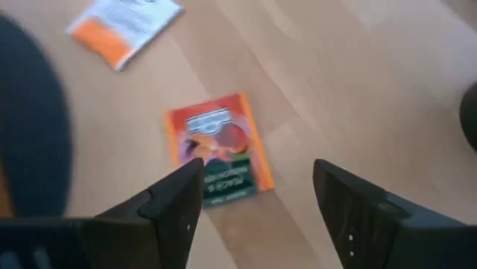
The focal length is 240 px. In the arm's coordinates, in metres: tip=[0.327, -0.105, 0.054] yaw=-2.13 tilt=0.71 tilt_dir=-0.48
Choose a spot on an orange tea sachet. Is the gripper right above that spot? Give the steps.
Orange tea sachet: at (220, 149)
Spot straight below the gripper: (260, 190)
Error right in the image ≈ -0.029 m
Error up in the image ≈ 0.031 m
Image right, in the arm's axes = (cos(yaw), sin(yaw)) = (cos(-2.13), sin(-2.13)) = (-0.531, -0.848)
Image up, in the arm's axes = (-sin(yaw), cos(yaw)) = (0.848, -0.531)
Move = error right × image right + error up × image up = -0.029 × (-0.531, -0.848) + 0.031 × (0.848, -0.531) = (0.042, 0.008) m
Target = tip + move = (0.327, -0.105) + (0.042, 0.008) = (0.369, -0.097) m
Distance to move = √(0.042² + 0.008²) = 0.043 m
Lined up (within 0.02 m)? 0.043 ≥ 0.02, so no
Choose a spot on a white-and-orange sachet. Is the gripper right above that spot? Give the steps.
White-and-orange sachet: at (127, 26)
Spot straight below the gripper: (260, 190)
Error right in the image ≈ -0.114 m
Error up in the image ≈ 0.141 m
Image right, in the arm's axes = (cos(yaw), sin(yaw)) = (cos(-2.13), sin(-2.13)) = (-0.531, -0.848)
Image up, in the arm's axes = (-sin(yaw), cos(yaw)) = (0.848, -0.531)
Move = error right × image right + error up × image up = -0.114 × (-0.531, -0.848) + 0.141 × (0.848, -0.531) = (0.180, 0.022) m
Target = tip + move = (0.327, -0.105) + (0.180, 0.022) = (0.507, -0.083) m
Distance to move = √(0.180² + 0.022²) = 0.181 m
Lined up (within 0.02 m)? 0.181 ≥ 0.02, so no
